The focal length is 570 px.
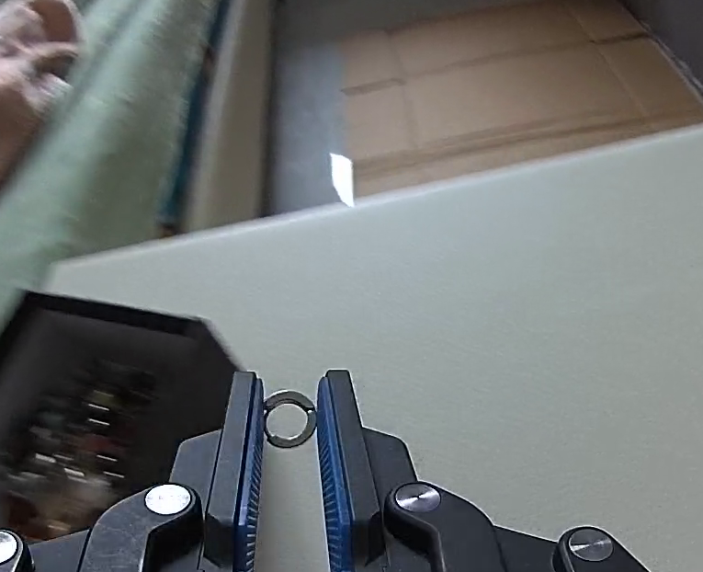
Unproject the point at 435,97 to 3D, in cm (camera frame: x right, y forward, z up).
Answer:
(16.4, 102.5, 35.3)

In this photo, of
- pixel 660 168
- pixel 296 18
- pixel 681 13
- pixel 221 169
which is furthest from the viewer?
pixel 296 18

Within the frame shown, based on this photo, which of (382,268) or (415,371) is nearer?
(415,371)

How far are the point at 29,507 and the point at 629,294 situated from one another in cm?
26.3

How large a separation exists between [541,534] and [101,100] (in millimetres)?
476

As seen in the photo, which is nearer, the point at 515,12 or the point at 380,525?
the point at 380,525

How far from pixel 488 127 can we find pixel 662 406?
2.720 ft

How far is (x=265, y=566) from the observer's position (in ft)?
0.617

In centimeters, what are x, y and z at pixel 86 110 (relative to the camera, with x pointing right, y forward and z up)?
(-23.3, 44.7, 15.5)

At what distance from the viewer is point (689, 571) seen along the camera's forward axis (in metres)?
0.147

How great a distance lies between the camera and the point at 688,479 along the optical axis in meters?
0.166

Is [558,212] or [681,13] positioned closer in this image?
[558,212]

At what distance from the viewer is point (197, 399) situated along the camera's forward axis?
0.188 m

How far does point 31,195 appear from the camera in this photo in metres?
0.378

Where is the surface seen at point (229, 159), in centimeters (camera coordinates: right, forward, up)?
(-15.8, 71.5, 16.5)

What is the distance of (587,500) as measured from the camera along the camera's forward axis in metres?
0.174

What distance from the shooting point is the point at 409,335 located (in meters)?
0.233

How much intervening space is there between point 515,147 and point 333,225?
0.703 meters

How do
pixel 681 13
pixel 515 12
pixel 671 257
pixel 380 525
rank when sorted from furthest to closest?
pixel 515 12 → pixel 681 13 → pixel 671 257 → pixel 380 525

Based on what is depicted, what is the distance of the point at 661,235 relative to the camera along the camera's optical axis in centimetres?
22.4

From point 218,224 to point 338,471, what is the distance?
57.5cm

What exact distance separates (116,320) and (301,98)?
1.010 m

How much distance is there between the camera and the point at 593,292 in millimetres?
220
